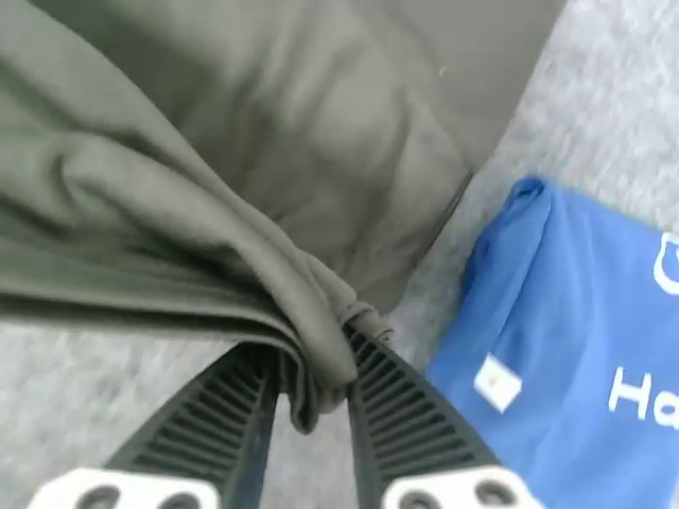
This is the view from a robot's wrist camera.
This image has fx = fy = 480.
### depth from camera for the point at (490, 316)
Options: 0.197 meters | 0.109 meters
0.197 meters

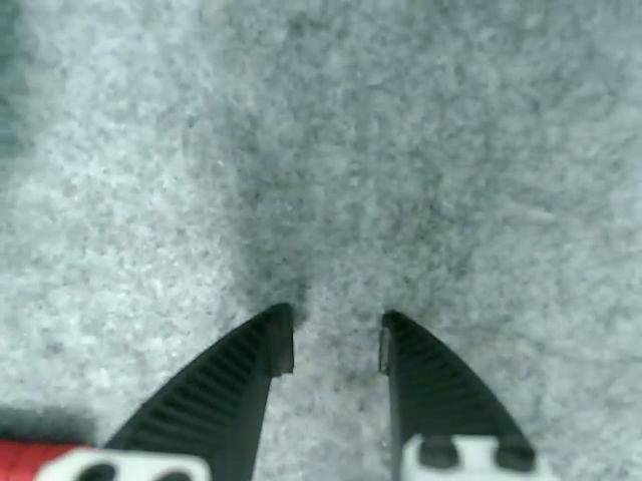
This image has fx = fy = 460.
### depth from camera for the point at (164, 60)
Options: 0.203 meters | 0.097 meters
0.097 meters

